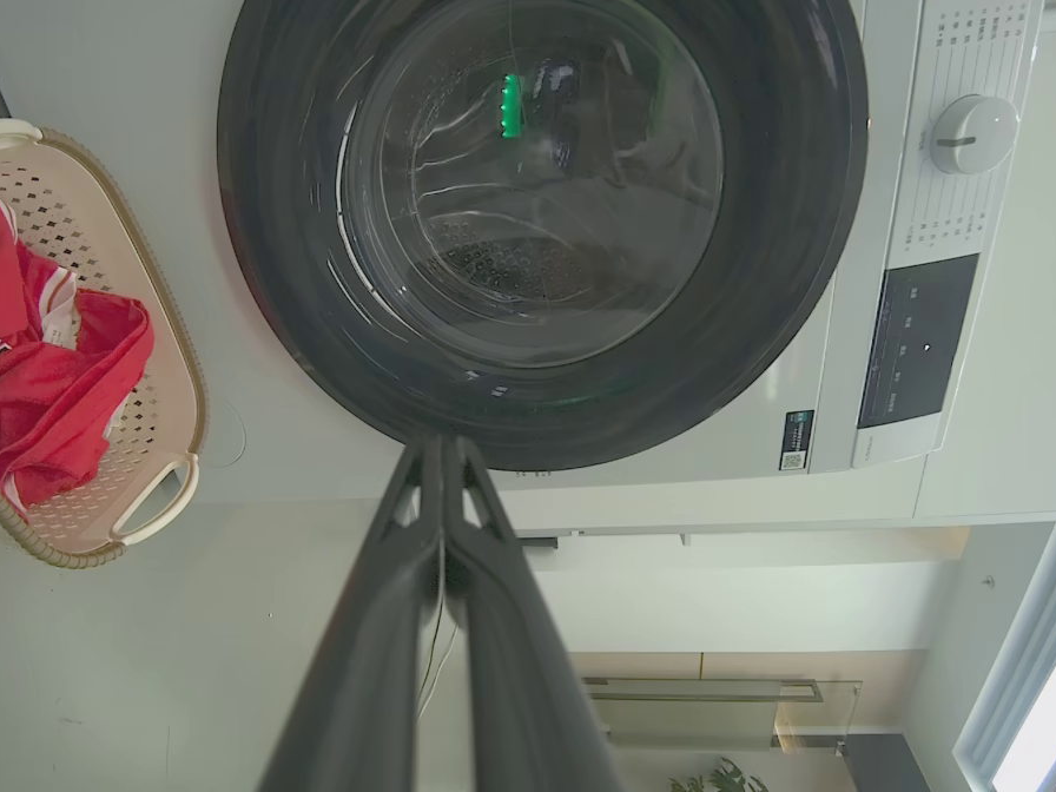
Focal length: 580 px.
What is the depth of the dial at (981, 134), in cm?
42.6
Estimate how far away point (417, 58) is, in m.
0.460
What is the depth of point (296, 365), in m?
0.557
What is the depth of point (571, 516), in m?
1.495
